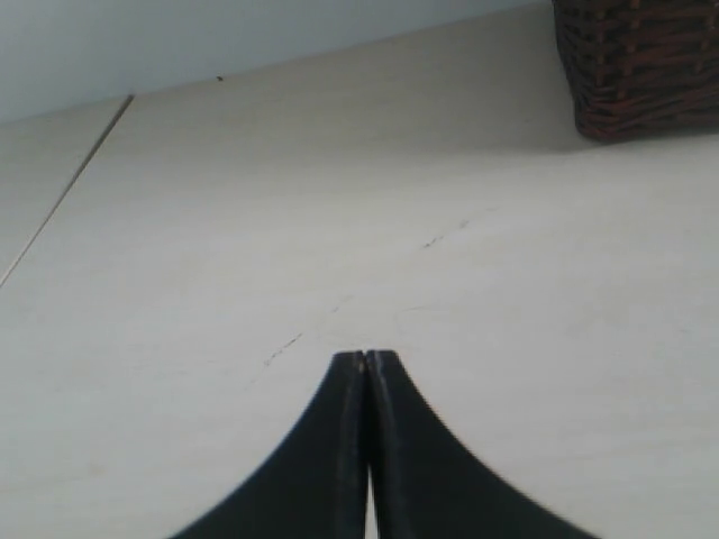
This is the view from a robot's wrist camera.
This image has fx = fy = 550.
<question>Self-check: in my camera frame, up or down to aim at the wicker basket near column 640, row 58?</question>
<answer>Up.</answer>
<question>Tell me the sideways offset of the wicker basket relative to the end effector.</question>
<answer>Right by 17.4 cm.</answer>
<question>Along the gripper's forward direction, how far do the fingertips have left to the wicker basket?</question>
<answer>26.5 cm.</answer>
